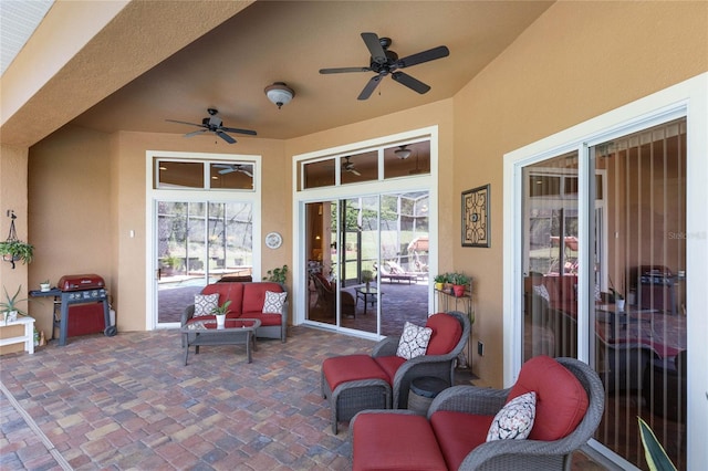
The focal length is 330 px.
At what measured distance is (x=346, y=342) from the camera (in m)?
5.26

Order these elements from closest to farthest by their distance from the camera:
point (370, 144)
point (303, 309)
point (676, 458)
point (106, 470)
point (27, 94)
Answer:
point (676, 458)
point (106, 470)
point (27, 94)
point (370, 144)
point (303, 309)

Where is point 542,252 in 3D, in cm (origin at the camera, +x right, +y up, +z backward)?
(178, -16, -307)

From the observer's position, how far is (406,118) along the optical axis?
16.2ft

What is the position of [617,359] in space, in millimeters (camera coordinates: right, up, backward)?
(1911, -901, -2357)

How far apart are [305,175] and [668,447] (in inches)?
227

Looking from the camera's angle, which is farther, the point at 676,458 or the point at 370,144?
the point at 370,144

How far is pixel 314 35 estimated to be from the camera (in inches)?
121

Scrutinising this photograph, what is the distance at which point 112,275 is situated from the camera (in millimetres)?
6023

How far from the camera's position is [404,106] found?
15.7ft

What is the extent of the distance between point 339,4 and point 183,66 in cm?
204

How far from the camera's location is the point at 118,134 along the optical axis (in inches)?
233

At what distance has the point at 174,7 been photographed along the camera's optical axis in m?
2.05

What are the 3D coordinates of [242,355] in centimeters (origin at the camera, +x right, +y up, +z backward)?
(-158, -170, -462)

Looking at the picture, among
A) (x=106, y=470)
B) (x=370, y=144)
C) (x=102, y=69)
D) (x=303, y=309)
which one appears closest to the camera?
(x=106, y=470)

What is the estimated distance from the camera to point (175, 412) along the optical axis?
3.08 m

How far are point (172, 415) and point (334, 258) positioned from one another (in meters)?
3.48

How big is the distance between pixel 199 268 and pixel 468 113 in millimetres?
5382

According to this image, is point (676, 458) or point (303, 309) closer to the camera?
point (676, 458)

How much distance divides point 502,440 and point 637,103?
7.03 feet

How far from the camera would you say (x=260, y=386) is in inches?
143

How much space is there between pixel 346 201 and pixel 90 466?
4.48m

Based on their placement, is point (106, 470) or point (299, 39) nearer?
point (106, 470)
